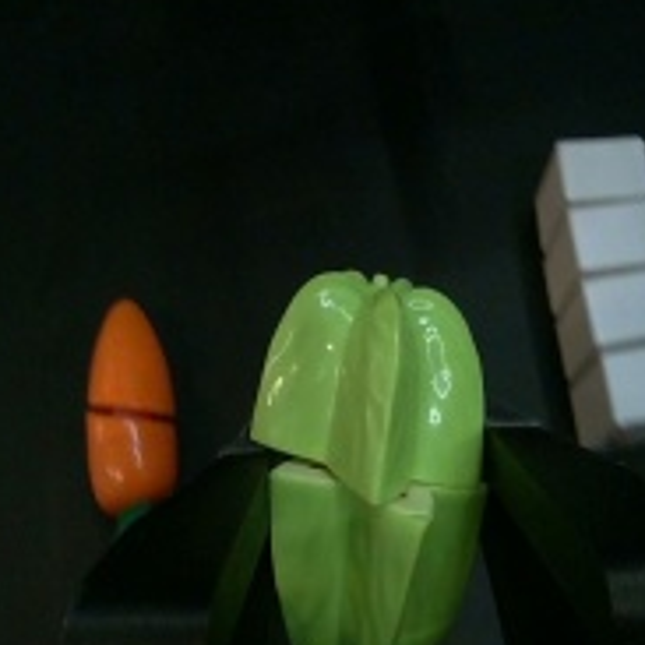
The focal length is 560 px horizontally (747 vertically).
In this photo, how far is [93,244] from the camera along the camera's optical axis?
0.267 m

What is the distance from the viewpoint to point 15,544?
0.228 m

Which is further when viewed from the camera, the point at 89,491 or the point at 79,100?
the point at 79,100

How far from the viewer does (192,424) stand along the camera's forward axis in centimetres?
23.8

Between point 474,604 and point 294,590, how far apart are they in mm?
139

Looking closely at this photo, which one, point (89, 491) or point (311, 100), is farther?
point (311, 100)

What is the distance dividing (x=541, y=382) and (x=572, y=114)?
109 mm

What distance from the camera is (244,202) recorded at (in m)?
0.269

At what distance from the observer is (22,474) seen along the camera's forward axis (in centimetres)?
23.7

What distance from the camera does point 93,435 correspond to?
8.45 inches

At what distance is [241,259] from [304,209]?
35 millimetres

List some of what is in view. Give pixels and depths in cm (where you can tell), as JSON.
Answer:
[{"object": "starfruit", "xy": [368, 516]}, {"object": "carrot", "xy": [128, 403], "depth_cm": 21.7}]

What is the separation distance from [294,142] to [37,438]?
154mm

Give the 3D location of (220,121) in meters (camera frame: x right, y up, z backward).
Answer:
(-0.051, 0.075, -0.284)

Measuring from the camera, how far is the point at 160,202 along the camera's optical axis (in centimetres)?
27.2

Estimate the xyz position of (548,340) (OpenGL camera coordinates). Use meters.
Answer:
(0.100, -0.006, -0.241)

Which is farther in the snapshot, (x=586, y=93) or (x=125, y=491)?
(x=586, y=93)

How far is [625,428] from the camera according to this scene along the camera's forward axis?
0.200m
